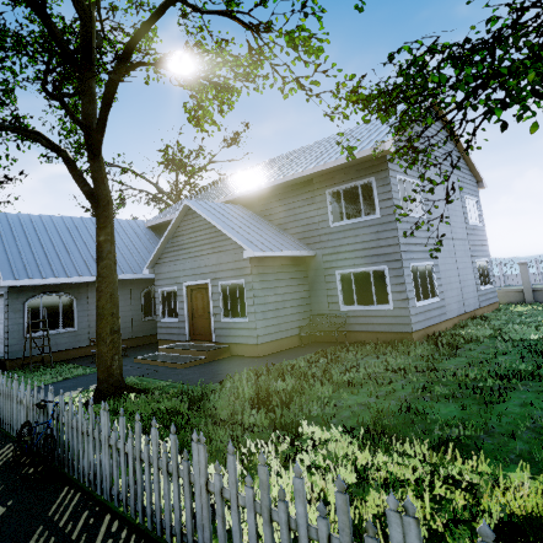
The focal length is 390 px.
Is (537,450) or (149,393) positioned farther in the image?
(149,393)

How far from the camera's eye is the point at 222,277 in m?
14.0

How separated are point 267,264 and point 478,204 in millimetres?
12576

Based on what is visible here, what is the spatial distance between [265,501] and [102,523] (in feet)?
8.23

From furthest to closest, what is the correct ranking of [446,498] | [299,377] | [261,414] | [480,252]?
1. [480,252]
2. [299,377]
3. [261,414]
4. [446,498]

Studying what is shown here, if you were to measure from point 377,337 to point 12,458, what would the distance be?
1030 cm

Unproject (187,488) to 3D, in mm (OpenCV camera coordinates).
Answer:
(-818, 2049, 4043)

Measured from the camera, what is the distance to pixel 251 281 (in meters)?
13.1

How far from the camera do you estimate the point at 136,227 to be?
71.0 ft

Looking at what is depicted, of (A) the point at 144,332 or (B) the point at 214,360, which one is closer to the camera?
(B) the point at 214,360

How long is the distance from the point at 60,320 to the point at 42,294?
1.31 meters

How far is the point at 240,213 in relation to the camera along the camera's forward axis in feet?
52.4

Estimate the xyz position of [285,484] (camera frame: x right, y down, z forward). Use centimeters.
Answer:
(15, 234, 473)

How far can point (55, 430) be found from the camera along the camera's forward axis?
644 centimetres

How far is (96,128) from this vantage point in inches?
371

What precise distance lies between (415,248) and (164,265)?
32.7 feet

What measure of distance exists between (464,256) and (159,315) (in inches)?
525

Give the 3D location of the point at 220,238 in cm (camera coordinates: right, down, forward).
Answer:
(-185, -123, 1407)

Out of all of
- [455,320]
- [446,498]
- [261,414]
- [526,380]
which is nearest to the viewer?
[446,498]

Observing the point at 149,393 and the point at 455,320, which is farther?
the point at 455,320

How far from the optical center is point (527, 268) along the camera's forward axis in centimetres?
2032

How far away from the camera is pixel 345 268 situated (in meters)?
14.1

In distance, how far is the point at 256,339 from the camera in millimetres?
13041
